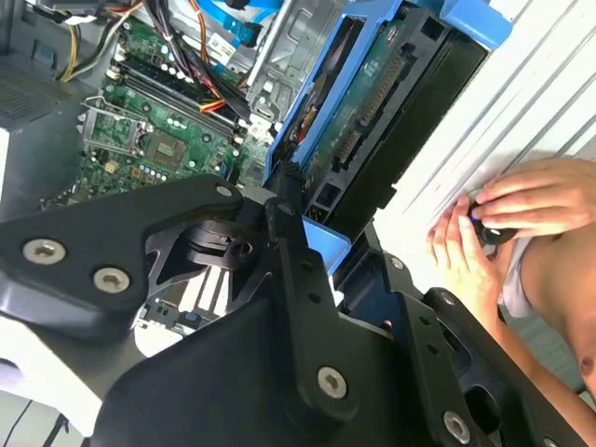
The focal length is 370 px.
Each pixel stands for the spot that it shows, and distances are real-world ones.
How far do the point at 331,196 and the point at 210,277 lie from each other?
41.3 cm

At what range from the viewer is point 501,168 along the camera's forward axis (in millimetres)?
471

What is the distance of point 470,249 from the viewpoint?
1.503 ft

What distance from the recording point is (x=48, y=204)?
0.44 metres

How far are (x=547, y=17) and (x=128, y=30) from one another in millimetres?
439

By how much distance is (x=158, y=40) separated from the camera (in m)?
0.39

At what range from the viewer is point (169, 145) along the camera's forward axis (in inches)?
17.60

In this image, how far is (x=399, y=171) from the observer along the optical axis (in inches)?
4.70

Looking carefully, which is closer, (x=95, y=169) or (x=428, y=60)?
(x=428, y=60)

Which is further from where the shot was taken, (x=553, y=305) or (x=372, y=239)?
(x=553, y=305)

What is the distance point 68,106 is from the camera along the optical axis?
375 mm

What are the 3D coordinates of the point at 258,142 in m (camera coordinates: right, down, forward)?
(-0.045, -0.095, 0.443)

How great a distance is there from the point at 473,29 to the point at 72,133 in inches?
17.11

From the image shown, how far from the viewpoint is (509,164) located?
469 mm

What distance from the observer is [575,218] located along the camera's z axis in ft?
1.35

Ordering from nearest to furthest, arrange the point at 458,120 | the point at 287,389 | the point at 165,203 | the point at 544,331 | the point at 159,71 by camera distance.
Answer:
1. the point at 287,389
2. the point at 165,203
3. the point at 159,71
4. the point at 458,120
5. the point at 544,331

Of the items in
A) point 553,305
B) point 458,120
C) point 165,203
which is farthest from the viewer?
point 553,305

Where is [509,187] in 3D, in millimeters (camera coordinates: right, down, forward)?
(258, -41, 443)

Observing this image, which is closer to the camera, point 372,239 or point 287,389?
point 287,389

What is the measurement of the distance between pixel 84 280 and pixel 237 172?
405mm

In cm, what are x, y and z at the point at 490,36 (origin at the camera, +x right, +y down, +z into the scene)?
(5.0, -4.8, 9.4)

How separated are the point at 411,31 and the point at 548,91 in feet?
1.40

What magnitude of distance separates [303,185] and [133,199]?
70 mm
